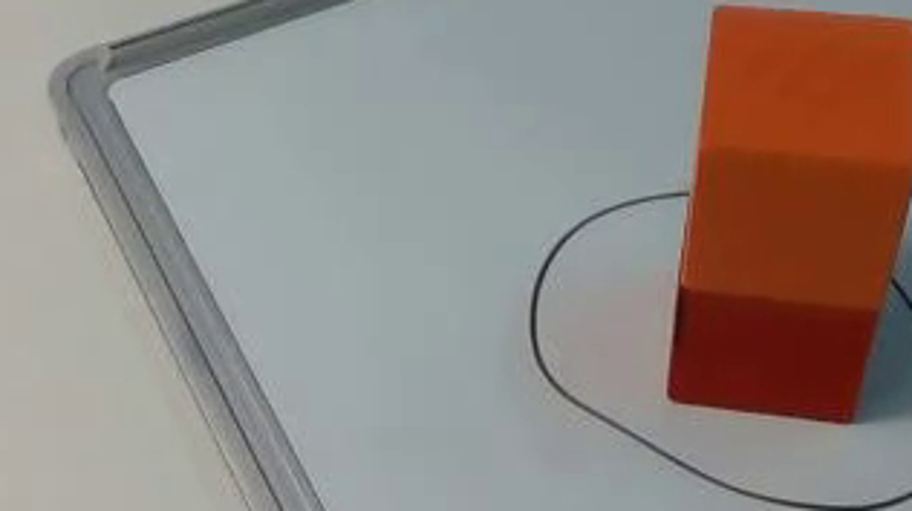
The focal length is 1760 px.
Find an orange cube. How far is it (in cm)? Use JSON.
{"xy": [809, 142], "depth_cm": 40.0}
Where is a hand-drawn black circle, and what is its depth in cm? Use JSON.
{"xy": [789, 503], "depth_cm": 45.5}
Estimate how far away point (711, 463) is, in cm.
46.4
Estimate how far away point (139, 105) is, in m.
0.570
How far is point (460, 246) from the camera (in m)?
0.521
